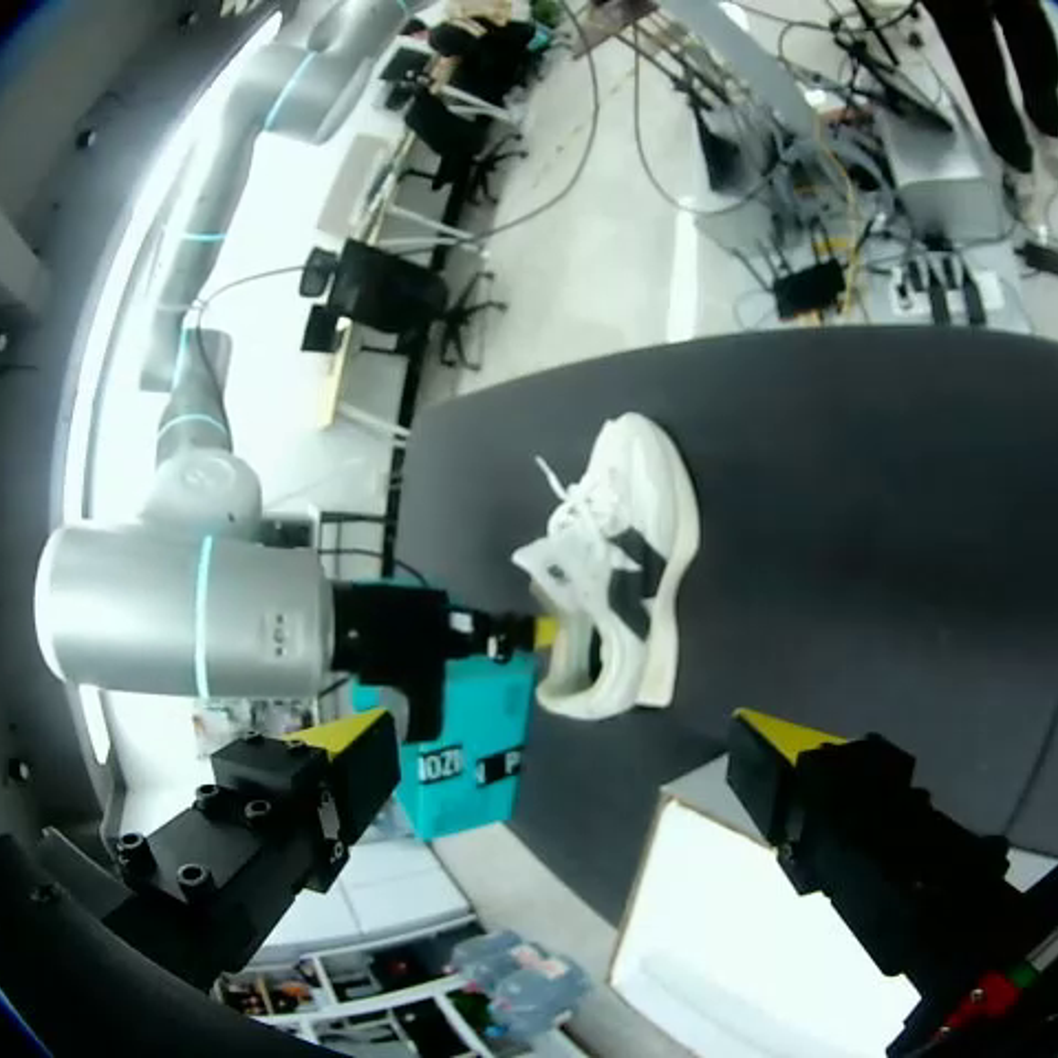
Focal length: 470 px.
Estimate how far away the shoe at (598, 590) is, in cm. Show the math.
True span ~ 27.9 cm
Edges: (577, 717), (628, 416)
Apparent span = sqrt((628 - 577)**2 + (717 - 416)**2) = 305 px
Depth = focal length * true span / apparent span = 470 * 27.9 / 305 = 43.0 cm
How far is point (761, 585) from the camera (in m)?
0.363
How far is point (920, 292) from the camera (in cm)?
66.2
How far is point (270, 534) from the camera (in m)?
2.387
